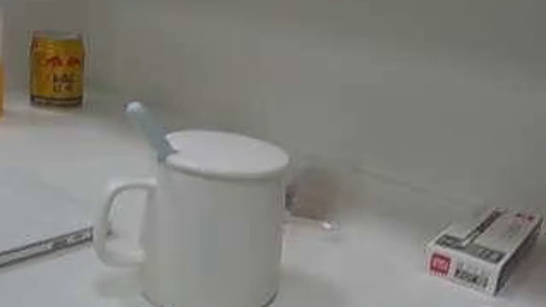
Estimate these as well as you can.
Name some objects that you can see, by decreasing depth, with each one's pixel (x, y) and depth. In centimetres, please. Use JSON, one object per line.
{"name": "gold beverage can", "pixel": [57, 60], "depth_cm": 80.1}
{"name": "small white box", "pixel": [481, 252], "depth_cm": 50.4}

